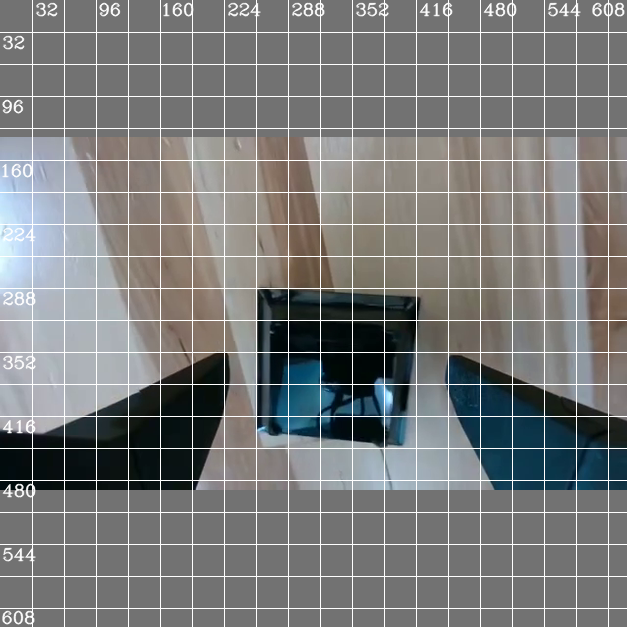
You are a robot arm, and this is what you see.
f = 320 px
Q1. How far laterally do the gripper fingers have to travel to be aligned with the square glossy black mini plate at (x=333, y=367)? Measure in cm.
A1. left by 0.4

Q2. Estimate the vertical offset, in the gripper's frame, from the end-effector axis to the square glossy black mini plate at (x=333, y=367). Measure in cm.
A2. up by 0.1

